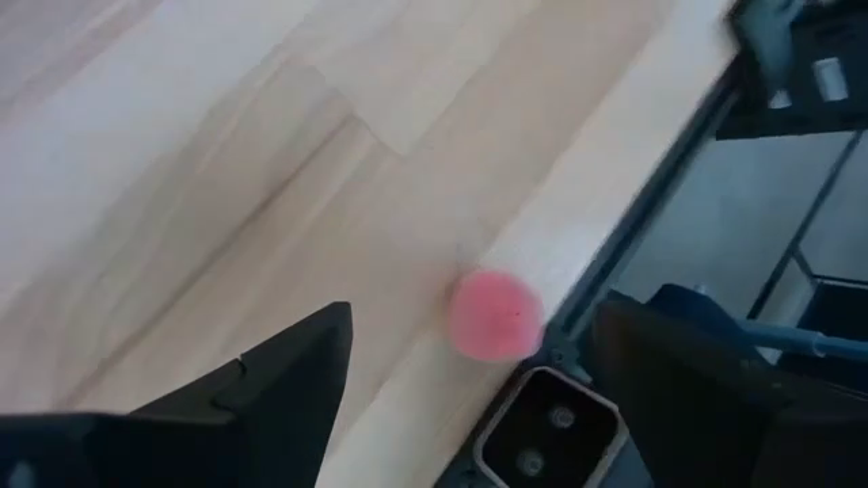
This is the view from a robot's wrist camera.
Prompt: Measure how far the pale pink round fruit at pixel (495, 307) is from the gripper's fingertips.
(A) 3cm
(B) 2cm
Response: (A) 3cm

